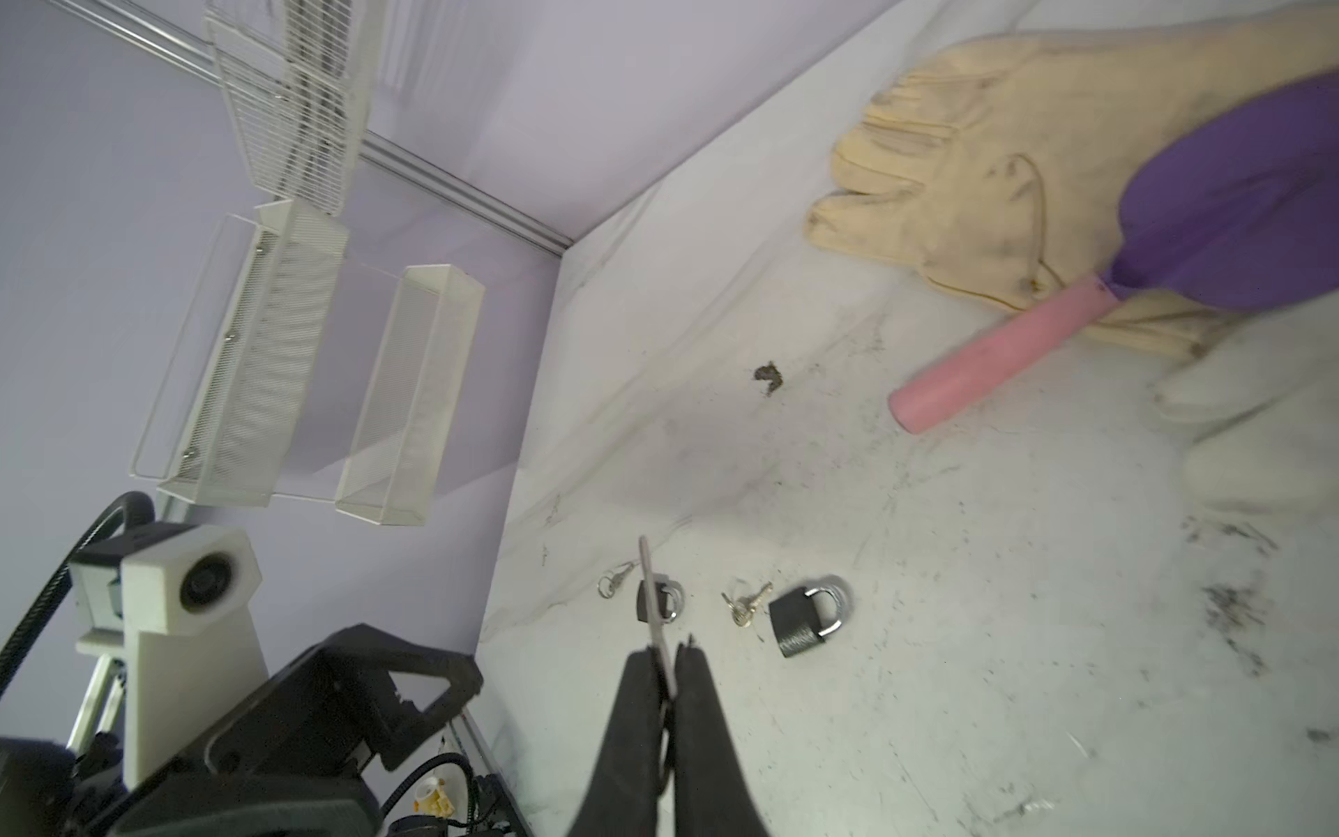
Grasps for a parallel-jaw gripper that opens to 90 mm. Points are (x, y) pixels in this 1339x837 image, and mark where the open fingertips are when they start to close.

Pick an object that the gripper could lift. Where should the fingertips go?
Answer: [[794, 573], [830, 665]]

